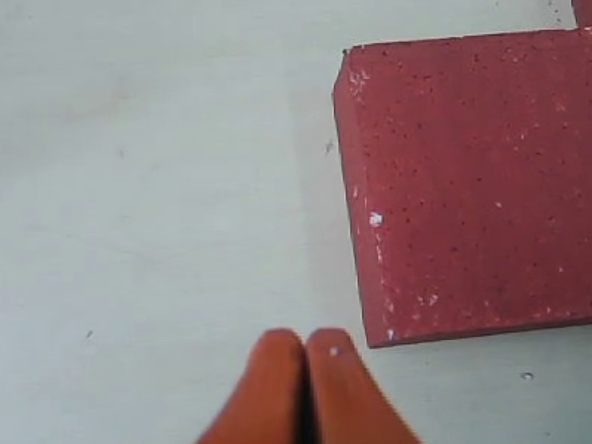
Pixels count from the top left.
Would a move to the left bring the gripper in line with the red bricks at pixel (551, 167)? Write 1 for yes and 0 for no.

0

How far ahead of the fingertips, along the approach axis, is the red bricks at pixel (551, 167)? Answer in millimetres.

174 mm

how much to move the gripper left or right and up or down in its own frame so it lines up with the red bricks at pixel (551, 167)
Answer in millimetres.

right 99 mm, then down 20 mm

